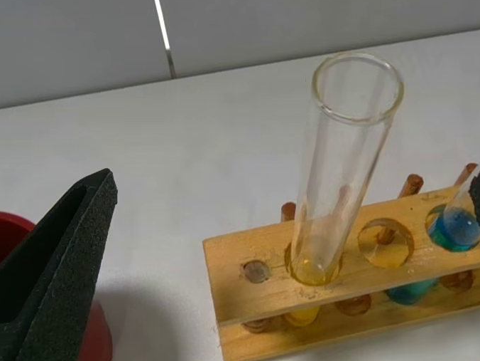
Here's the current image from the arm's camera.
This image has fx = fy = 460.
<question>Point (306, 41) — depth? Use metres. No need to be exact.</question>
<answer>0.37 m from the camera.</answer>
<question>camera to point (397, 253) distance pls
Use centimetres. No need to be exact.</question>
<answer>The camera is 18 cm from point (397, 253).</answer>
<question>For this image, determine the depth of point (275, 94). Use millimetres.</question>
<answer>Roughly 350 mm.</answer>
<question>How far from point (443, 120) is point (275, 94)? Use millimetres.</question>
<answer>~125 mm</answer>
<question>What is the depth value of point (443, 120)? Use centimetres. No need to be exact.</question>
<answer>33 cm.</answer>
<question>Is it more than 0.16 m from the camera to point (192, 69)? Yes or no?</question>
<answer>Yes.</answer>
